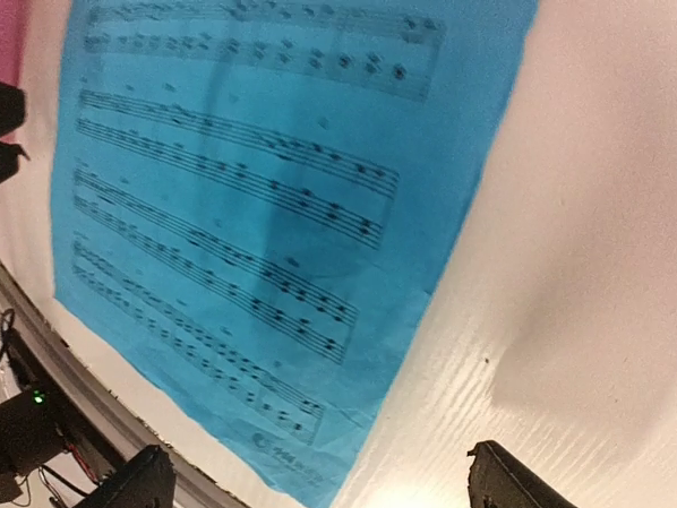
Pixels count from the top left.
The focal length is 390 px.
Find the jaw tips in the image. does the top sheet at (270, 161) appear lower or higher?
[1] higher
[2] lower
1
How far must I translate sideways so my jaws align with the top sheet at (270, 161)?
Left: 1.5 centimetres.
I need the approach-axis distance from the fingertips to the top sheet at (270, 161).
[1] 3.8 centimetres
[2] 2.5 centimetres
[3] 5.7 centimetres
3
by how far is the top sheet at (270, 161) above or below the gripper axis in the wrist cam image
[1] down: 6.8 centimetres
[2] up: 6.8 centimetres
2
